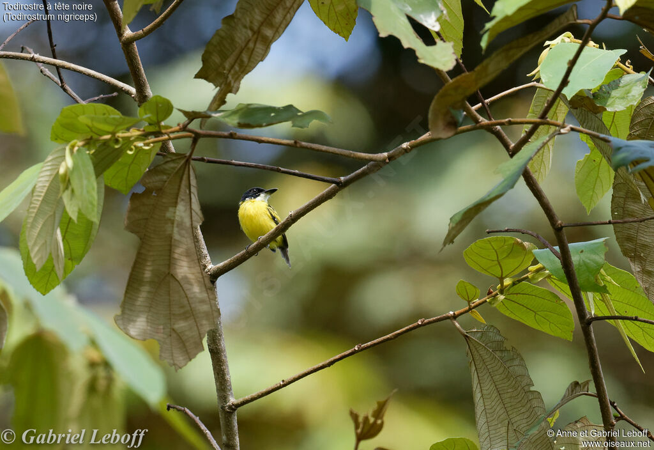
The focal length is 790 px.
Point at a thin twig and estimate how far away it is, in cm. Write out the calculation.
Position in the image: (266, 167)
Opposite edges: (157, 153), (340, 180)
Span in the image = √((340 − 157)² + (180 − 153)²) = 185 px
True span ≈ 17.5 cm
Depth = focal length × true span ÷ span in the image = 790 × 17.5 ÷ 185 = 74.7 cm
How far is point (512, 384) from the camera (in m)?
0.799
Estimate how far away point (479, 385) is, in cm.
80.9
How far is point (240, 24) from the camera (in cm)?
72.2
